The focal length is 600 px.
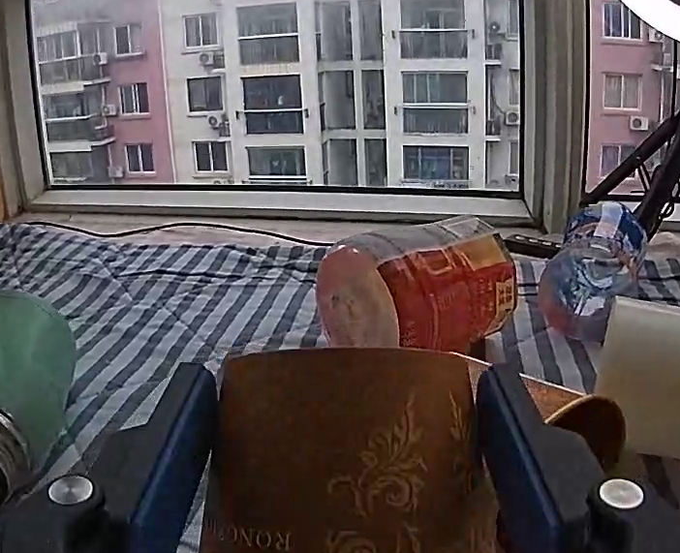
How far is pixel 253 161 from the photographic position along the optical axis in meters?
0.694

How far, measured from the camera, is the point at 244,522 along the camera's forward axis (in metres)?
0.096

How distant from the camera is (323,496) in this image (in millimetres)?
93

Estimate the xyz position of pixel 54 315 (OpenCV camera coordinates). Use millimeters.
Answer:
(-162, 25, 314)

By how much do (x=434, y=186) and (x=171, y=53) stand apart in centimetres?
34.9

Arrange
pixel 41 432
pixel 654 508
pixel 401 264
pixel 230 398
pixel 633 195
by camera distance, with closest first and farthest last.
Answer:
pixel 654 508, pixel 230 398, pixel 41 432, pixel 401 264, pixel 633 195

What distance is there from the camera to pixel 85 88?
706mm

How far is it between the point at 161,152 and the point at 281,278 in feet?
1.093

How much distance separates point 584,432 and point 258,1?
1.867ft

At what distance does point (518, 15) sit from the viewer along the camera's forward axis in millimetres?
556

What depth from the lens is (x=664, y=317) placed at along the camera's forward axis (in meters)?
0.243

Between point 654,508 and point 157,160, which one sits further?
point 157,160

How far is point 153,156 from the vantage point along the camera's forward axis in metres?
0.722

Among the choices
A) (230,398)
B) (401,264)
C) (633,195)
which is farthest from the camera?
(633,195)

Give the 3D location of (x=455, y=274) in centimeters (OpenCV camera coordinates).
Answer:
(6.3, -0.1, 32.3)

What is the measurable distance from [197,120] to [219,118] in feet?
0.099

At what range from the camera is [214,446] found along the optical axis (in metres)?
0.110

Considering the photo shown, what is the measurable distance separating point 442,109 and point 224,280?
0.305 m

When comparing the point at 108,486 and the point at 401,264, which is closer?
the point at 108,486

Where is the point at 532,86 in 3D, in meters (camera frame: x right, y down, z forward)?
(0.193, -0.187, 0.554)

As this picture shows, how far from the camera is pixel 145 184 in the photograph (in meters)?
0.742

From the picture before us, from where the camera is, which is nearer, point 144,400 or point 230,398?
point 230,398

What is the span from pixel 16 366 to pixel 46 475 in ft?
0.189
